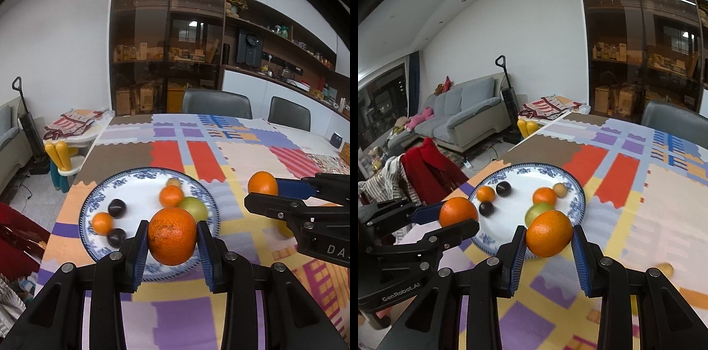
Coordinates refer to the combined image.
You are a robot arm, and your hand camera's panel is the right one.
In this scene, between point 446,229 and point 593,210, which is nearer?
point 446,229

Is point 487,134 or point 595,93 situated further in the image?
point 487,134

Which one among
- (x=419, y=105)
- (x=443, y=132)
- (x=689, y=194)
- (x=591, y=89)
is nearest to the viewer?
(x=689, y=194)

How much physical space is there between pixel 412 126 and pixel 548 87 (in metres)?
3.030

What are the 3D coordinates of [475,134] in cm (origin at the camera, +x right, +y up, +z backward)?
(-68.8, 48.7, -186.9)

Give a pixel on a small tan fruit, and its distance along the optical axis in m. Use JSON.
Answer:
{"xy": [665, 268], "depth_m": 0.136}

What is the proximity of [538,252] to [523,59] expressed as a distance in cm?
203.5

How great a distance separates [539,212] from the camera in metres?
0.218

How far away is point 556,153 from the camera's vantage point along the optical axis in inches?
16.38

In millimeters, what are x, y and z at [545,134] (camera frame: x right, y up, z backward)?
(39, 130, -517)

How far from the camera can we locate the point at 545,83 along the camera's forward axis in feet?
5.332

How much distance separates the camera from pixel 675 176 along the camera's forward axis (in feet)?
0.940

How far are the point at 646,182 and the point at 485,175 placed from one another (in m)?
0.362

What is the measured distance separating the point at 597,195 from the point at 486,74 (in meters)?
2.443

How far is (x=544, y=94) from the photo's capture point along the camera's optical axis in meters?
1.724

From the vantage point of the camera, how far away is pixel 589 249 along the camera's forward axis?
0.081 m

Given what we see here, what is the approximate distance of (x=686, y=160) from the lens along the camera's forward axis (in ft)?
1.063

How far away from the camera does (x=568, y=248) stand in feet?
0.715
